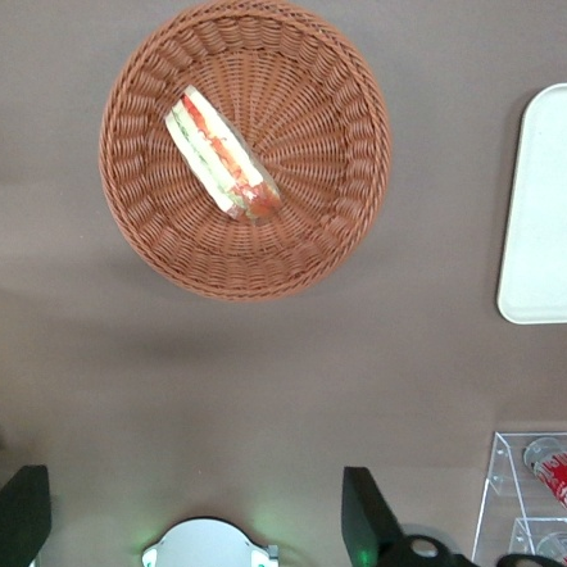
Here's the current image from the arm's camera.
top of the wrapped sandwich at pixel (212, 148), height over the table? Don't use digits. Thirteen centimetres.
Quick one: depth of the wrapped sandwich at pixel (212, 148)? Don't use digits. Forty-six centimetres.
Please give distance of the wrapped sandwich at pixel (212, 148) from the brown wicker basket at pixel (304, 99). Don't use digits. Thirteen centimetres.
